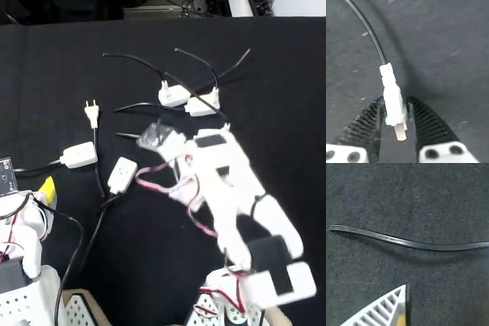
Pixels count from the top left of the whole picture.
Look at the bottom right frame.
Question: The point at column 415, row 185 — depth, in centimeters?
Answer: 23.7 centimeters

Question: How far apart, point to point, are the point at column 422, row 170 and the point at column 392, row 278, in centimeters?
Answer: 10.2 centimeters

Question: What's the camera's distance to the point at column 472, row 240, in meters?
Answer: 0.212 meters

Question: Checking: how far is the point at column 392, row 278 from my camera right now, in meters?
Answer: 0.203 meters

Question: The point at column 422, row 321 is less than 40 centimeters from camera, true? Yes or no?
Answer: Yes

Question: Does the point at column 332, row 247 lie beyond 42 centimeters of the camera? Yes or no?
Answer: No

